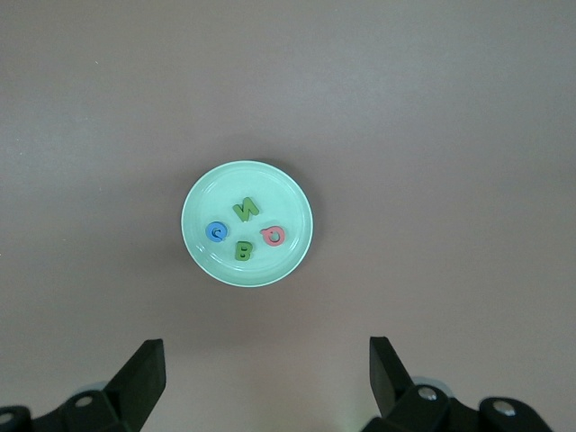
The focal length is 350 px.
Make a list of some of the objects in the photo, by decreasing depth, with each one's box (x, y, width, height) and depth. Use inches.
green letter: [235, 241, 18, 20], 21.8 in
mint green plate: [182, 161, 131, 126], 21.4 in
green letter: [233, 197, 26, 25], 21.1 in

